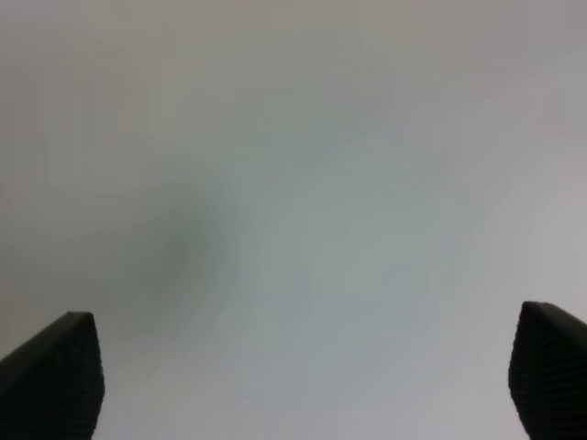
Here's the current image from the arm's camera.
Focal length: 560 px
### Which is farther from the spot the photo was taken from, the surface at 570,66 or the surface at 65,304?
The surface at 570,66.

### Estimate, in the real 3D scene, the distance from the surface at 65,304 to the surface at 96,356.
Approximately 4.2 inches.

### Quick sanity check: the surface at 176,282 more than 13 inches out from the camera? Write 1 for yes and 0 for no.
0

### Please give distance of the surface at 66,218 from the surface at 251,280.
Approximately 3.2 inches.

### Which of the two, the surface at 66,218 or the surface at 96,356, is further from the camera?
The surface at 66,218.

